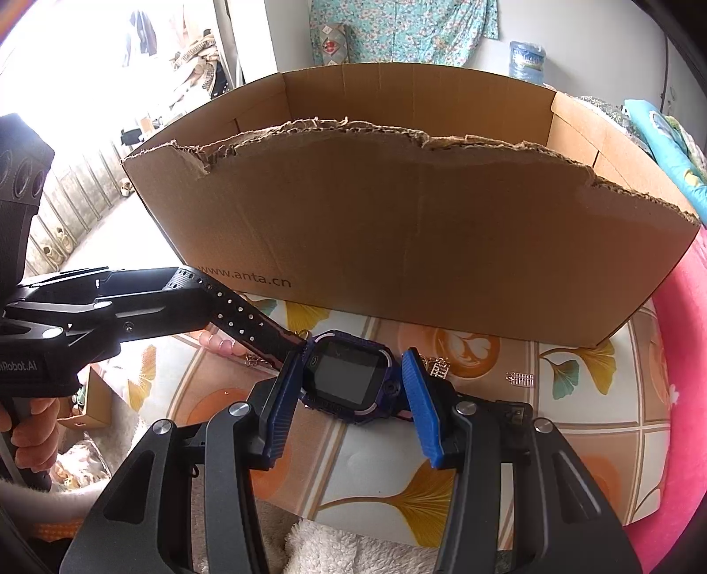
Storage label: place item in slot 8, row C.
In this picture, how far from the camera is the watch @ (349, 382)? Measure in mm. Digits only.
121
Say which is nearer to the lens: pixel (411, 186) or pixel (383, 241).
pixel (411, 186)
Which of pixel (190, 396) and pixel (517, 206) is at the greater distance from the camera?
pixel (190, 396)
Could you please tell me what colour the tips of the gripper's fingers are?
The tips of the gripper's fingers are blue.
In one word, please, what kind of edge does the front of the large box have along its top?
Jagged
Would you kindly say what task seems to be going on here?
Grippers seem to be picking up or handling a smartwatch on a table in front of an open box.
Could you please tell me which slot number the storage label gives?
The storage label gives slot 8.
